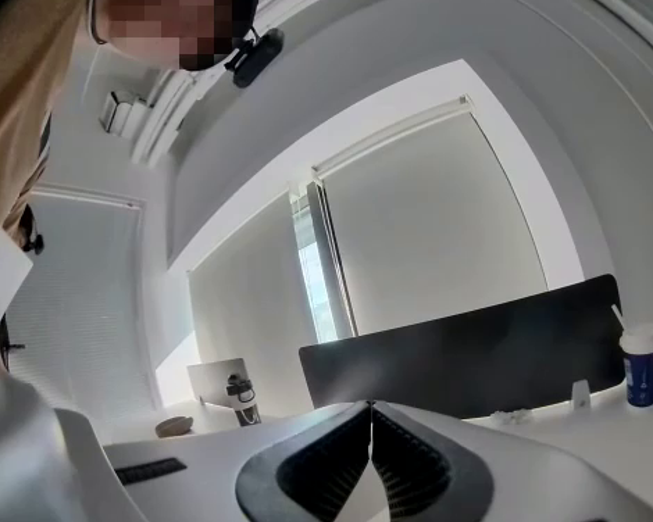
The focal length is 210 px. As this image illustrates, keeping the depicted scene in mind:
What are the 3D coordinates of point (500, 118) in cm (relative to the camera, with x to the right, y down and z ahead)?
(47.6, -44.9, 43.5)

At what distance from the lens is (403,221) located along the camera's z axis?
718 mm

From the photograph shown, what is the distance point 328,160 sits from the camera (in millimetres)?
929

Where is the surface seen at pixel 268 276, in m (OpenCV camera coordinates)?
(-0.279, 0.073, 1.025)

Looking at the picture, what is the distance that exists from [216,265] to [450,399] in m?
1.455

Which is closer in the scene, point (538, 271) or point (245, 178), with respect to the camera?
point (538, 271)

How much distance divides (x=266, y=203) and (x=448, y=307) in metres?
1.000

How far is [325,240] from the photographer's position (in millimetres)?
934

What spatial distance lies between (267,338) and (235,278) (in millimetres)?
418

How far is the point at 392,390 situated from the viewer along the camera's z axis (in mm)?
412

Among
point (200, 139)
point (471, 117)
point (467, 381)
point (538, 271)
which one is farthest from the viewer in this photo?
point (200, 139)

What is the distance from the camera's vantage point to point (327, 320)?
34.55 inches

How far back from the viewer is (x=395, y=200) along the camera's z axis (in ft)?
2.455

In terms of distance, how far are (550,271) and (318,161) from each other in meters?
0.974

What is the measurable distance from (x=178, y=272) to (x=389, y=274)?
5.548ft

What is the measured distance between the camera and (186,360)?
142.2 cm

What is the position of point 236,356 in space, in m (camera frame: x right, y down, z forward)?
(-0.541, 0.532, 1.140)

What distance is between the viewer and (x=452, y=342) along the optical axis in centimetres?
35.0

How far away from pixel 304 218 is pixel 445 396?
2.999 ft

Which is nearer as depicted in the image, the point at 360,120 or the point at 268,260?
the point at 360,120

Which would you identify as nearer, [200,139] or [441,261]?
[441,261]

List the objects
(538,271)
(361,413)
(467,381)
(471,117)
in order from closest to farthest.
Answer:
(361,413), (467,381), (538,271), (471,117)

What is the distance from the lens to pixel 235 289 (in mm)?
1191
